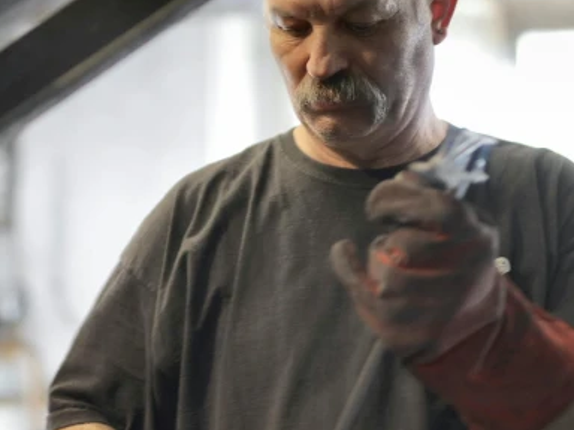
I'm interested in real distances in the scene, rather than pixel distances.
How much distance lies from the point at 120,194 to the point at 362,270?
3.81 feet

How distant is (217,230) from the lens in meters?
1.23

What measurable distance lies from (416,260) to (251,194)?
286 millimetres

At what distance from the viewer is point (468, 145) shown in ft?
4.05

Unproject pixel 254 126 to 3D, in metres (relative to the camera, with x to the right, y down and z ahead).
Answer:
(-0.06, -0.16, 2.17)

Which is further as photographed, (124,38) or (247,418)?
(247,418)

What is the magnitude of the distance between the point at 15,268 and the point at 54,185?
0.17m

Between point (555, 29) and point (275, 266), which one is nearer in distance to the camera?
point (275, 266)

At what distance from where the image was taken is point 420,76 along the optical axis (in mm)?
1235

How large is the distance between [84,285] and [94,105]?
347 millimetres

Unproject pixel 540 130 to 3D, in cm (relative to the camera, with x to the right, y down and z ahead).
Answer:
(30, -10, 142)

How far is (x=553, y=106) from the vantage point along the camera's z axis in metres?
1.43

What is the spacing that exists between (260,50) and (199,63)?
0.45ft

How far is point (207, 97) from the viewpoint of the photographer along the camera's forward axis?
7.44 ft

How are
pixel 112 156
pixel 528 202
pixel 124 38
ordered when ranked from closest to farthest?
pixel 124 38, pixel 528 202, pixel 112 156

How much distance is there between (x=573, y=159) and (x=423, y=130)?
16 centimetres

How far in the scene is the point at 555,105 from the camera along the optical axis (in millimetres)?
1435

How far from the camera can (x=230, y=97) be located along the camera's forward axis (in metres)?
2.24

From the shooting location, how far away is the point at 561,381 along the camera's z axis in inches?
38.9

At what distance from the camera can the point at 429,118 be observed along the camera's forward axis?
49.3 inches

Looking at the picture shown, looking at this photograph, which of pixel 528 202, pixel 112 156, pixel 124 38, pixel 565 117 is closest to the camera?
pixel 124 38

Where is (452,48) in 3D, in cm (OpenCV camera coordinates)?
(19, -19, 139)

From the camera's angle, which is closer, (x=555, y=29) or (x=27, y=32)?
(x=27, y=32)
